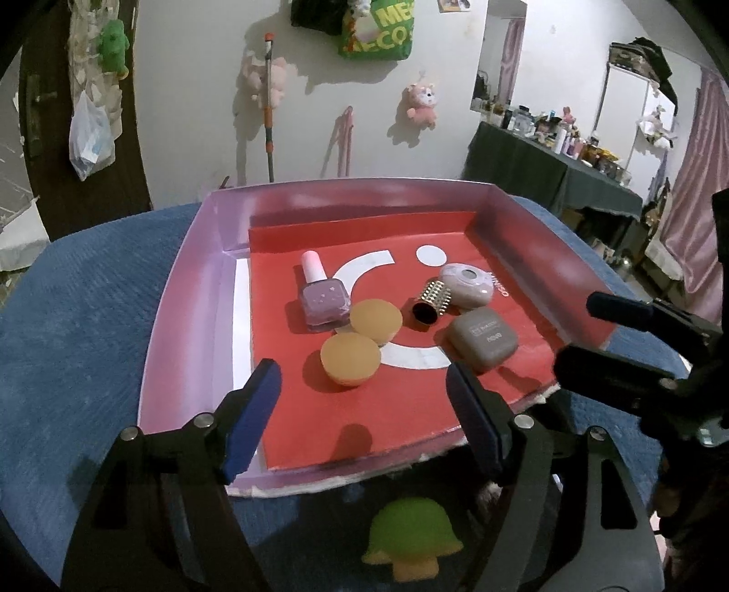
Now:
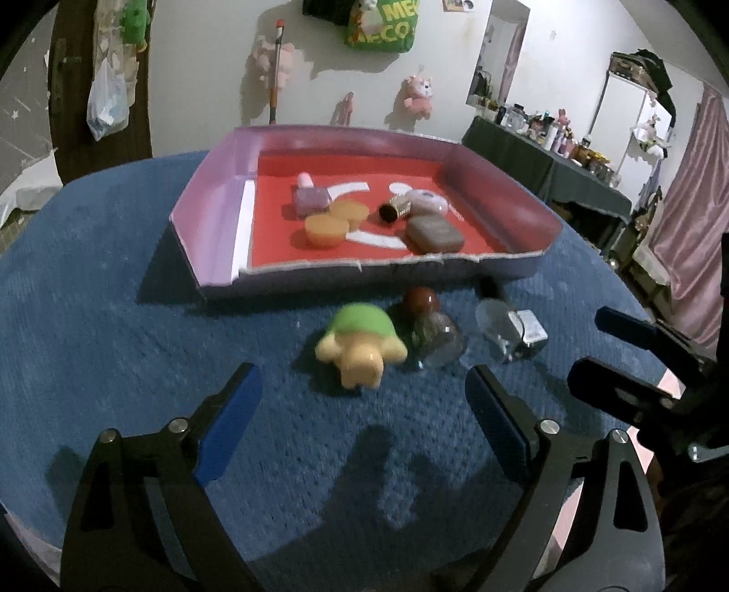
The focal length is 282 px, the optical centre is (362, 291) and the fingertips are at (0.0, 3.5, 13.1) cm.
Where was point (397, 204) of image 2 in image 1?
[434, 297]
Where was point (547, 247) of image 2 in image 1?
[607, 340]
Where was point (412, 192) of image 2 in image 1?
[449, 269]
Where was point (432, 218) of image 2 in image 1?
[478, 315]
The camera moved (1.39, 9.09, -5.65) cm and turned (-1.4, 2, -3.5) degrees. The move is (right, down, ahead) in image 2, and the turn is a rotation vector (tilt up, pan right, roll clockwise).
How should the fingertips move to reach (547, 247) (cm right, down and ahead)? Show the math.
In image 1: (607, 340)
Lens distortion: too large to triangulate
Depth by eye ≈ 22.7 cm
Right of the camera ≈ 17.9 cm
Down from the camera ≈ -4.2 cm
Offset = (right, down, depth) - fingertips = (17.9, -4.2, 22.7) - (0.0, 3.5, 13.1) = (17.9, -7.7, 9.6) cm
If I closed now, would that point be between the fingertips? no
